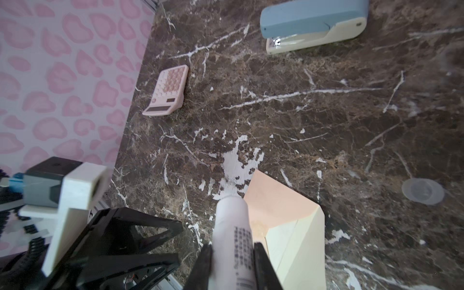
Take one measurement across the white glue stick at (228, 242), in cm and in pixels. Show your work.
True span ≈ 2.2 cm
Opposite edges: (212, 242), (252, 242)
Span in the image = 252 − 212 = 40 px
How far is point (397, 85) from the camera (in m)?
0.216
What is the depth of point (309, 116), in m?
0.268
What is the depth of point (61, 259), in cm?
14.4
